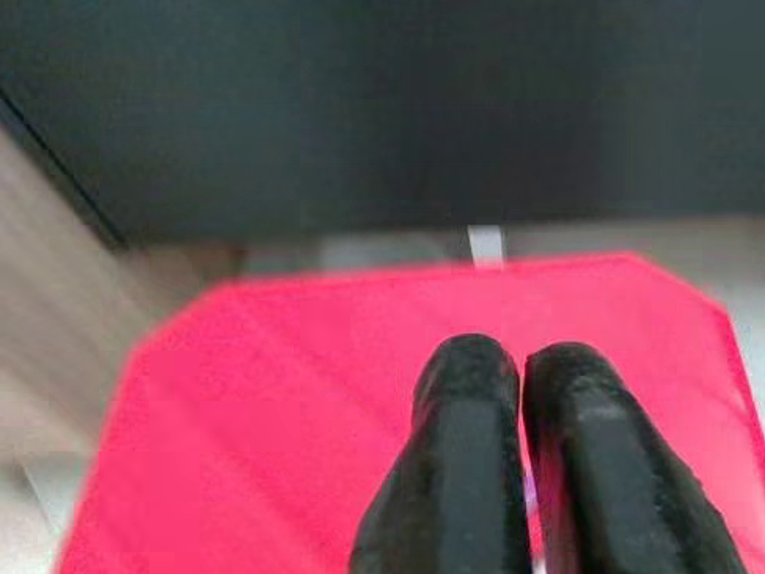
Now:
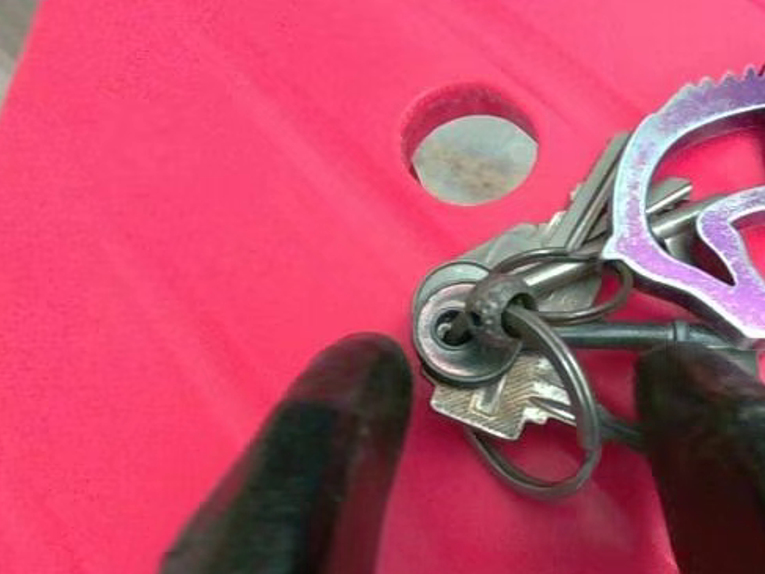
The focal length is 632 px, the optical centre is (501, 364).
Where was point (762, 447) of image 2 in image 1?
on the gripper
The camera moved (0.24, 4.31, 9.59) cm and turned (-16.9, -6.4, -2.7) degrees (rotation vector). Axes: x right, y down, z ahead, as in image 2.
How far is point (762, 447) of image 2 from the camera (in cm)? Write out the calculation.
Match in image 1: it moves with the camera, so can't triangulate
Depth ≈ 6.5 cm
